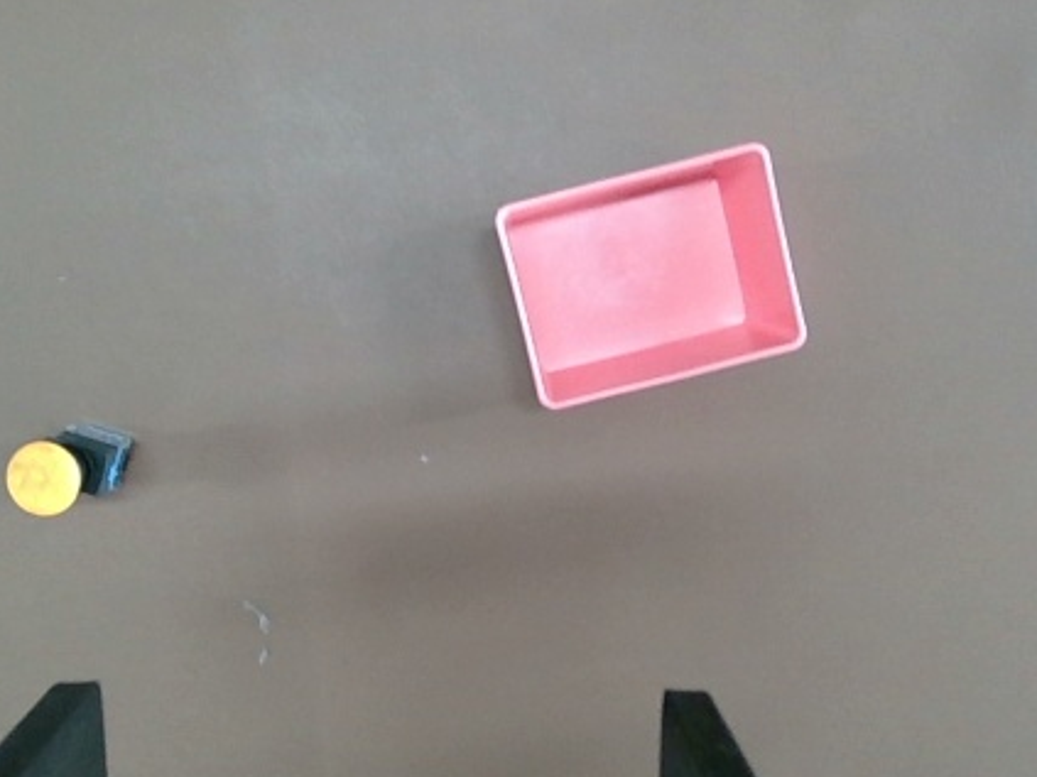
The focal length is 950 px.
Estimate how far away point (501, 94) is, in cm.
54.7
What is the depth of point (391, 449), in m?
0.570
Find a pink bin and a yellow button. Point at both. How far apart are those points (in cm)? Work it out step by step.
Pink bin: pixel (653, 273), depth ≈ 55.9 cm
Yellow button: pixel (42, 469), depth ≈ 48.7 cm
Gap in the image plane ≈ 34.6 cm
Depth gap = 55.9 − 48.7 = 7.2 cm
Straight-line distance = √(gap in the image plane² + depth gap²) = √(34.6² + 7.2²) = 35.3 cm
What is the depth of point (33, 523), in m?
0.573
